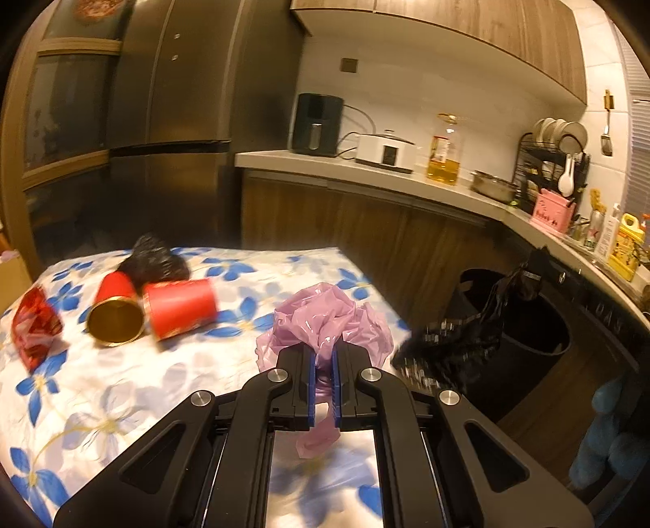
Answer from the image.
<question>If I'm looking through this camera, how far away is the crumpled purple bag at x=325, y=321? Use a full sentence.</question>
<answer>The camera is separated from the crumpled purple bag at x=325, y=321 by 11.7 centimetres.</answer>
<question>Distance from camera to the surface at x=501, y=107 minus distance to the surface at x=249, y=397: what is it? Use a full sentence.</question>
<answer>From the viewpoint, the surface at x=501, y=107 is farther than the surface at x=249, y=397 by approximately 87.8 centimetres.</answer>
<question>Can you tell how much farther the camera is from the surface at x=436, y=91 than from the black bag at x=455, y=345? Use a full sentence.</question>
<answer>The additional distance from the camera to the surface at x=436, y=91, beyond the black bag at x=455, y=345, is 83.6 centimetres.</answer>
